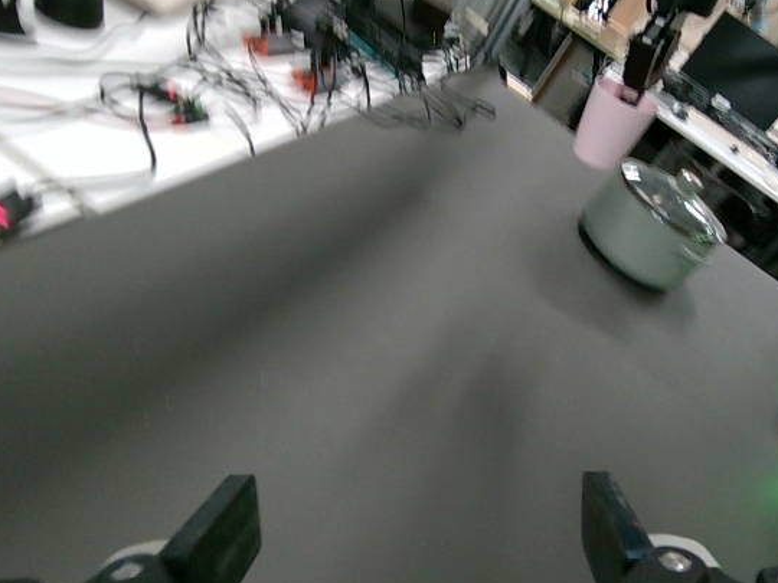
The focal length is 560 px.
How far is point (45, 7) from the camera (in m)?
0.74
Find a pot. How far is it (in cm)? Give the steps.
Position in the image: (646, 220)
Endpoints: (605, 184), (709, 261)
Size in the image = √((709 - 605)² + (261 - 184)²) = 129 px
True size ≈ 23.2 cm
Distance = focal length · true size / size in the image = 560 · 23.2 / 129 = 100.7 cm
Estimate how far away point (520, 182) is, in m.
1.12
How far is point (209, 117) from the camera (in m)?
0.77
